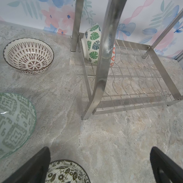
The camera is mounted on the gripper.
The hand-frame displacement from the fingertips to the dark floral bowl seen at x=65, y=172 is 7.4 cm left, 15.5 cm down and 6.6 cm forward.
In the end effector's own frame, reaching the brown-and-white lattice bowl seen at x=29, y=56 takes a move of 21.7 cm left, 3.6 cm up and 27.3 cm forward.
